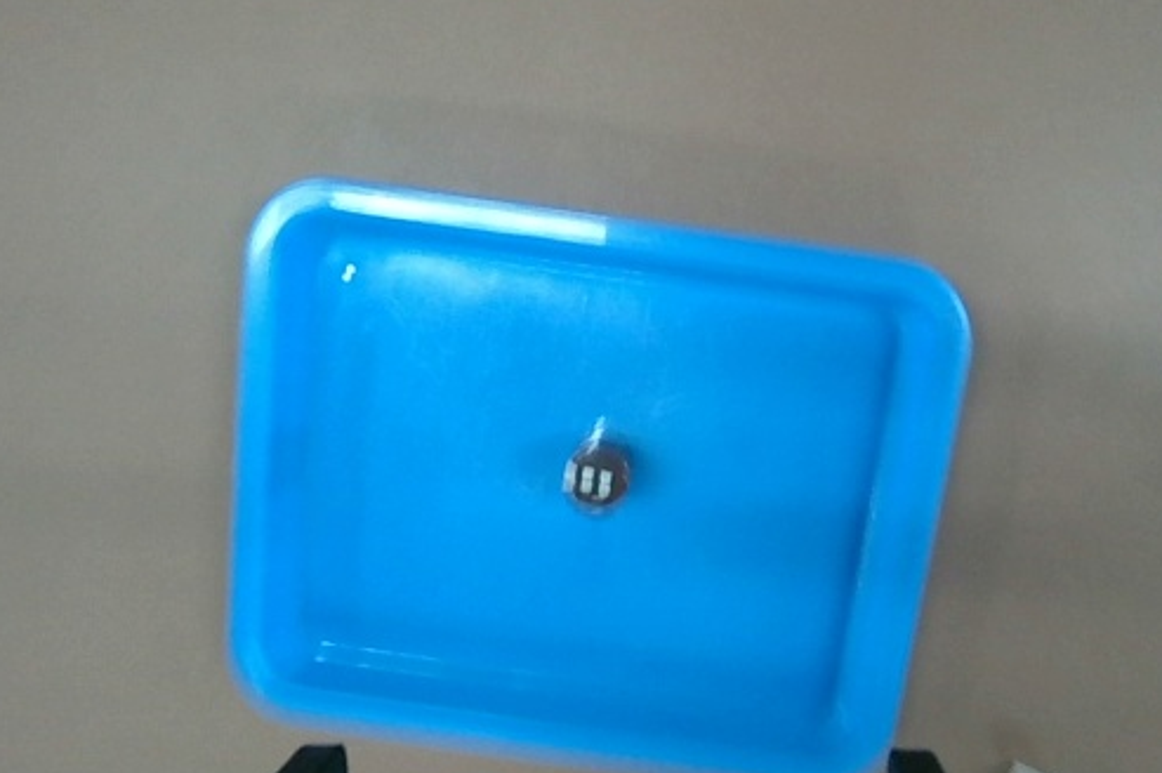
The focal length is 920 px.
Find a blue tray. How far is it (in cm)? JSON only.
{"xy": [696, 611], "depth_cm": 47.0}
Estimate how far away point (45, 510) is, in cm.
46.4
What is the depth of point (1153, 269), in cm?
43.4
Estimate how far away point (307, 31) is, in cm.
41.7
